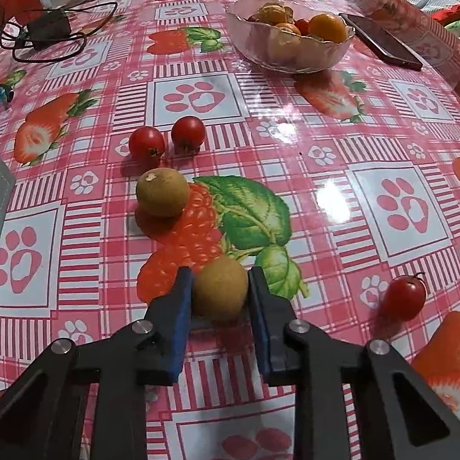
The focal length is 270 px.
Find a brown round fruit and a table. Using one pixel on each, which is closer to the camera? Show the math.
Brown round fruit: at (219, 292), depth ≈ 10.3 cm
Table: at (313, 155), depth ≈ 16.9 cm
Comparison: 10.3 < 16.9
Closer: brown round fruit
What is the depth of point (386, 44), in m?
0.273
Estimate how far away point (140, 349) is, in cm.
7.0
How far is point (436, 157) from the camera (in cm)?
17.4
